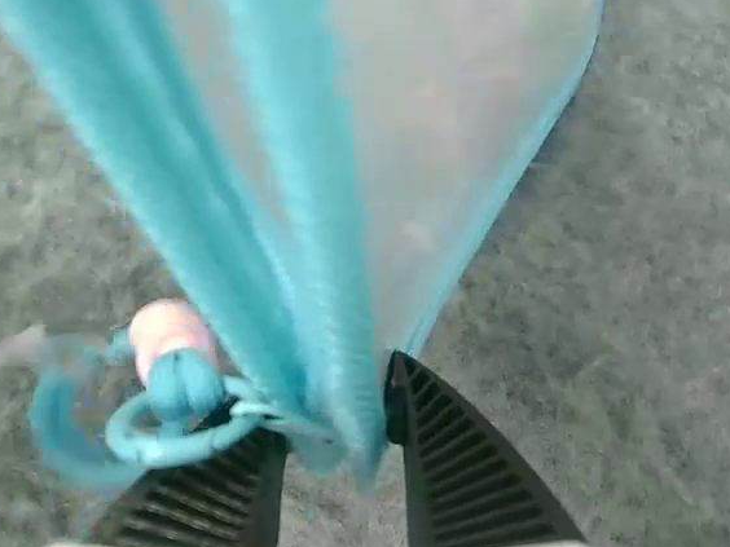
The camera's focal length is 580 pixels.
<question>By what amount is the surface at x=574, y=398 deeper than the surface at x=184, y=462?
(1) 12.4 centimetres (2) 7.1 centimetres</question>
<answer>(1) 12.4 centimetres</answer>
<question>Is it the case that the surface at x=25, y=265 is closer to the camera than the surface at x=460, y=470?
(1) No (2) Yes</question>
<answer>(1) No</answer>
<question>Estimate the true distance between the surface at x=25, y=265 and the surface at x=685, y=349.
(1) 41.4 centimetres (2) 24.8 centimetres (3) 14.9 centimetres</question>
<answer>(2) 24.8 centimetres</answer>
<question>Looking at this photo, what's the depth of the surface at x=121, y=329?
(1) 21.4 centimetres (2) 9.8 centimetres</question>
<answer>(1) 21.4 centimetres</answer>
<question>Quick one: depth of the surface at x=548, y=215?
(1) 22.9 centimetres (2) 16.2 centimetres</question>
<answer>(1) 22.9 centimetres</answer>
